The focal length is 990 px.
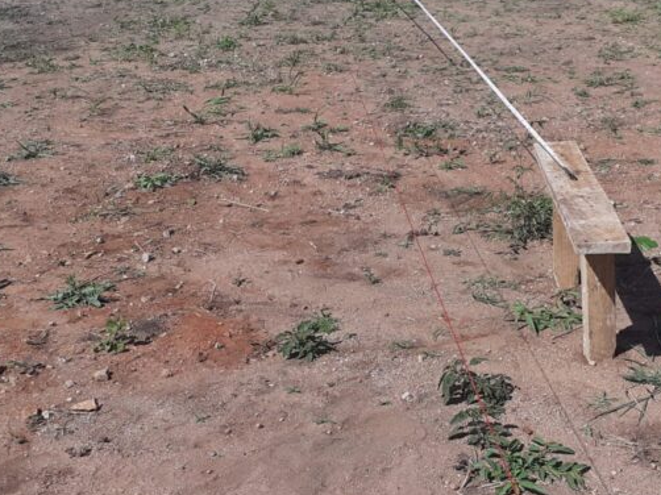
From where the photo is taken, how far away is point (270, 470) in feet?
10.0

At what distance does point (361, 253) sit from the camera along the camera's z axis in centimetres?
454

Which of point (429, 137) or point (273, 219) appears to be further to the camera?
point (429, 137)

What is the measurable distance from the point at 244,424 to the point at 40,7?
798 cm

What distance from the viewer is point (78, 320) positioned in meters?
4.06

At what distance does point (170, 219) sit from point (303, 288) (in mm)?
1081

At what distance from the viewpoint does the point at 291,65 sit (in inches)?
303

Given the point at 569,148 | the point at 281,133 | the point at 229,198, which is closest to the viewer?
the point at 569,148

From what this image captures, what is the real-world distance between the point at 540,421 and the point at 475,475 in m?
0.36

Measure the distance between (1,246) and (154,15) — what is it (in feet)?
17.6

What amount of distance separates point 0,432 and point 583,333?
203 cm

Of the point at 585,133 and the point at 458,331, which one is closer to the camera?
the point at 458,331

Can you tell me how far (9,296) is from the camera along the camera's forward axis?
4.30m

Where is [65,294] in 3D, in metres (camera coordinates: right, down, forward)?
(-1.08, 0.20, 4.22)

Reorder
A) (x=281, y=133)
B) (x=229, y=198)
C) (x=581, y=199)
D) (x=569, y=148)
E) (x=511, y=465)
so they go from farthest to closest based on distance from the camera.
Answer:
(x=281, y=133) → (x=229, y=198) → (x=569, y=148) → (x=581, y=199) → (x=511, y=465)

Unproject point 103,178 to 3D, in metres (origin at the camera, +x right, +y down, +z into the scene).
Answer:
(-1.22, -0.37, 5.58)

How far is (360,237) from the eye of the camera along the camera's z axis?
472cm

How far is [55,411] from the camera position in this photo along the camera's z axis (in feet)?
11.4

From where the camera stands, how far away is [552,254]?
174 inches

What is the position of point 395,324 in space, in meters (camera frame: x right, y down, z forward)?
(0.26, 0.30, 3.86)

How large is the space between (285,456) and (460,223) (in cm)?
201

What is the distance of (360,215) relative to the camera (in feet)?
16.3

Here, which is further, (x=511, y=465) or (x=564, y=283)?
(x=564, y=283)
